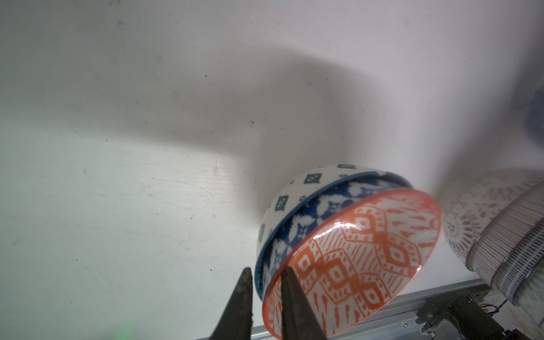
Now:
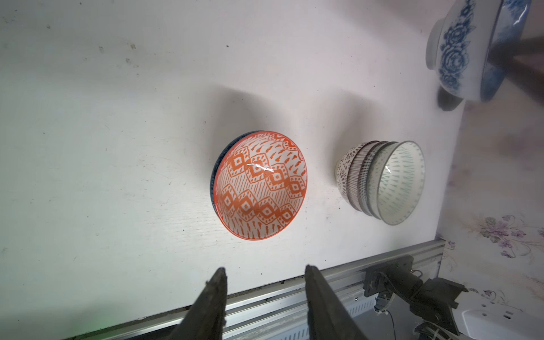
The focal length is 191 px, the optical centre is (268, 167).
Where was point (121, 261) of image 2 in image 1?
[132, 302]
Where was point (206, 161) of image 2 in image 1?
[249, 185]
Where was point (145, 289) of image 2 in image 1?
[163, 325]
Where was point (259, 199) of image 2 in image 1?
[325, 252]
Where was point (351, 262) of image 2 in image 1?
[413, 292]
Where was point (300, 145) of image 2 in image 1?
[403, 159]
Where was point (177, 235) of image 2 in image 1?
[202, 276]
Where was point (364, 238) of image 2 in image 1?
[441, 270]
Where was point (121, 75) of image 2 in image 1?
[85, 22]
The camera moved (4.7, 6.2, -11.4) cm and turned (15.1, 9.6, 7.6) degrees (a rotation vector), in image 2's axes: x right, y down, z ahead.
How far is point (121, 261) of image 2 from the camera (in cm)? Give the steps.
Same point in image 1: (132, 302)
Lens distortion: small, but non-square pixels can throw off triangulation
Depth ≈ 22.5 cm
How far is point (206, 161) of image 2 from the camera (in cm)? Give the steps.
Same point in image 1: (249, 185)
Lens distortion: small
With the camera's turn undone = (249, 185) rotated by (-15.1, -9.6, -7.6) degrees = (220, 245)
Disparity in y = 245 - 161 = 84 px
Pixels from centre = 245 - 167 = 78 px
Depth = (focal length * move down - pixels from centre * move ahead) / disparity = (191 * 6.2 - 78 * (-11.4)) / 84 = (1184.2 - (-889.2)) / 84 = 2073.4 / 84 = 24.7 cm
